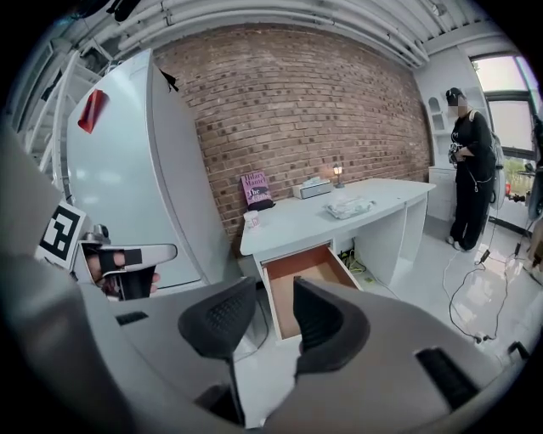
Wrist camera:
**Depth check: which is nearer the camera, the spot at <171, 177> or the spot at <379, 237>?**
the spot at <171, 177>

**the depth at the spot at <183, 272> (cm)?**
~34.1 cm

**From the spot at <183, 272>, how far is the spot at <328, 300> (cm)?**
~43.1 cm

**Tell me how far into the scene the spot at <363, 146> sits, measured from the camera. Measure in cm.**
~95.0 cm

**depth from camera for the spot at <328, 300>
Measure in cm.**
~6.6 cm

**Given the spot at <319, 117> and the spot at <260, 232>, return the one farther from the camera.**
the spot at <319, 117>

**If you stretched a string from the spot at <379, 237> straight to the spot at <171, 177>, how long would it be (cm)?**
~119.2 cm

